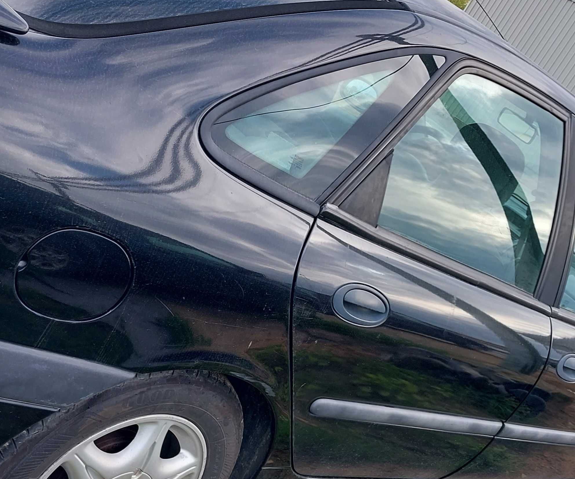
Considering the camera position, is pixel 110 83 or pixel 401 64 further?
pixel 401 64

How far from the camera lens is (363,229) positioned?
2092 millimetres

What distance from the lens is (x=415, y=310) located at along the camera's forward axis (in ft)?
7.19

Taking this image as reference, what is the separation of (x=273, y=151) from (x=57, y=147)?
571 mm

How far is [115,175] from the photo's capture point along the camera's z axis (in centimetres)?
164

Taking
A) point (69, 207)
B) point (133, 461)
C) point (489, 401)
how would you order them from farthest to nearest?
point (489, 401) → point (133, 461) → point (69, 207)

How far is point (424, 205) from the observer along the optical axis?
227 centimetres

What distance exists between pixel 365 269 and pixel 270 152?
1.32 ft

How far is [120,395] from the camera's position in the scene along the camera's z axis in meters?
1.75

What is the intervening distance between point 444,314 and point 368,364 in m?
0.28

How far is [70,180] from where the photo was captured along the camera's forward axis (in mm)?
1575

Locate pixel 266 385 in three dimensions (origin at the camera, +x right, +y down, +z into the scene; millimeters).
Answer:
(-55, 374, 2002)

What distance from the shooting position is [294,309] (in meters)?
1.95

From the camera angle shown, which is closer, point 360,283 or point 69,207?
point 69,207

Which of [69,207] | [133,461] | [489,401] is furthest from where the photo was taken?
[489,401]

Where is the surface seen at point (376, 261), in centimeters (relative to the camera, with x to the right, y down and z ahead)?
(23, 6, 211)

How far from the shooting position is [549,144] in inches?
105

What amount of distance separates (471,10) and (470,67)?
21.9 metres

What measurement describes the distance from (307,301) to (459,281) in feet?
1.94

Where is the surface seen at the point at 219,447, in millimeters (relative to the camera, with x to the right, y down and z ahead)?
(-178, 545, 2036)

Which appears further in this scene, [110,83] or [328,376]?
[328,376]

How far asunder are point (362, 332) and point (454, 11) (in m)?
1.19

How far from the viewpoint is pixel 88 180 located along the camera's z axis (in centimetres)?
160
